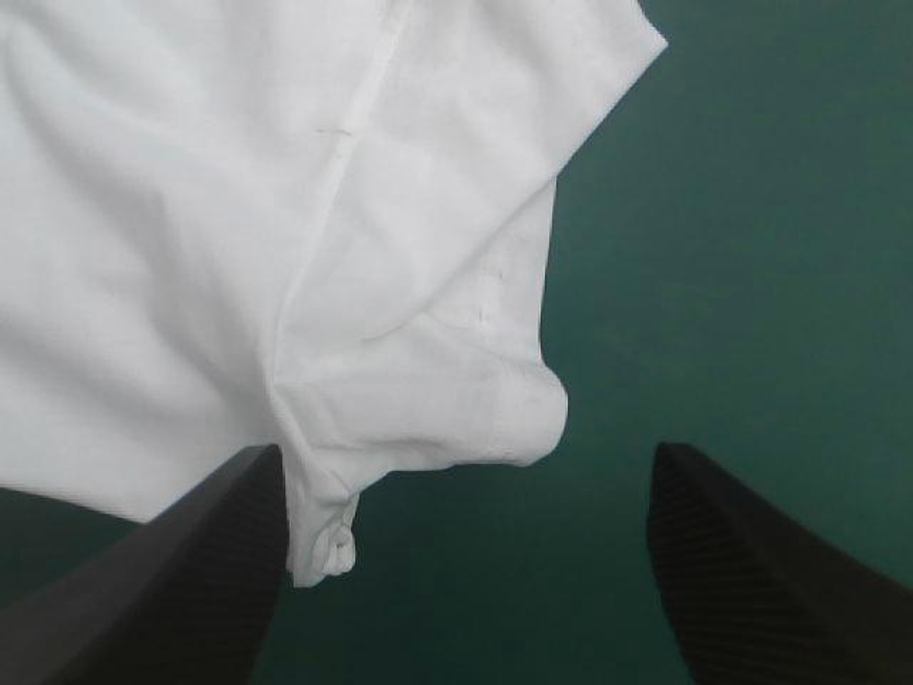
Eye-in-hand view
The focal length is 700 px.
[INFO] sideways offset of the teal-green desk cover at [728, 314] from fingertips: Right by 9 cm
[INFO] the T-shirt at [277, 206] offset from gripper (L/R): Left by 6 cm
[INFO] the teal-green desk cover at [728, 314] distance from viewpoint: 24 cm
[INFO] TCP to the T-shirt at [277, 206] along tool axis: 12 cm
